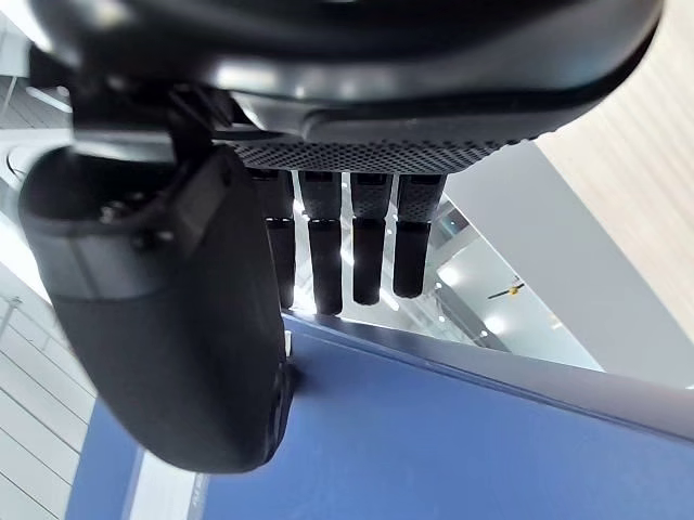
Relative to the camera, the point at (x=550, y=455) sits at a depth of 0.09 m.
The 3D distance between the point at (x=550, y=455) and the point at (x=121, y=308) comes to 0.11 m.
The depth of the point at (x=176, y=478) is 0.13 m.
